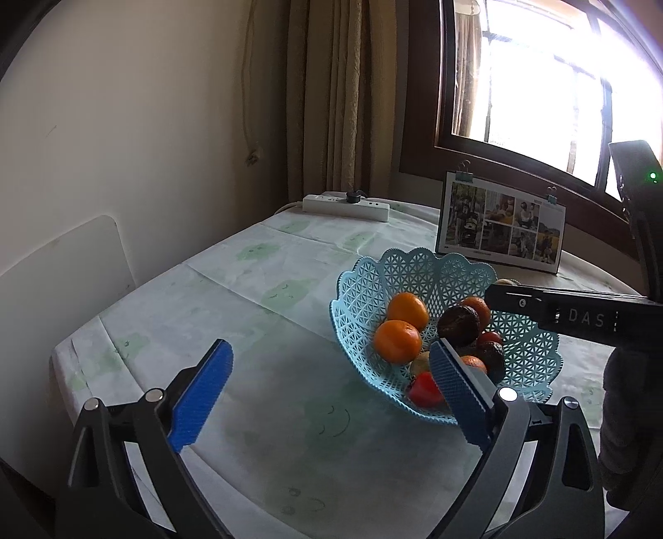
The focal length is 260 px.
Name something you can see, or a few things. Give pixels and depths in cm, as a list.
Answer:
- basket (361,286): 24.6 cm

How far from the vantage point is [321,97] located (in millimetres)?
687

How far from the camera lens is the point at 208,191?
0.646m

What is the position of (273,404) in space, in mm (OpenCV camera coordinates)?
(-42, 101, 172)

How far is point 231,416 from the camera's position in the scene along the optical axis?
158mm

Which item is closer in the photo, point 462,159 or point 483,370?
point 483,370

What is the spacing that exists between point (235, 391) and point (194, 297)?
0.144 metres

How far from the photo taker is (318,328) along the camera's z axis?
0.246 meters

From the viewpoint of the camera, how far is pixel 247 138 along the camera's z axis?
2.272 feet

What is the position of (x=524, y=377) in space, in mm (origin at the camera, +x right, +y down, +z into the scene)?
(169, 91, 157)

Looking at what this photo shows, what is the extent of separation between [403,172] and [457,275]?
68.5cm

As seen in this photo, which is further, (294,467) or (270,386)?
(270,386)

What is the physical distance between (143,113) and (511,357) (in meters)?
0.781

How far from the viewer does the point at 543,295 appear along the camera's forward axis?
0.095 metres

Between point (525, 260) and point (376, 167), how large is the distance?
1.819ft

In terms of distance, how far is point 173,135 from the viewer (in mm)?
486

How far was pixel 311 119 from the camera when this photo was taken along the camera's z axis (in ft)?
2.407

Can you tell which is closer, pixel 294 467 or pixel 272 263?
pixel 294 467
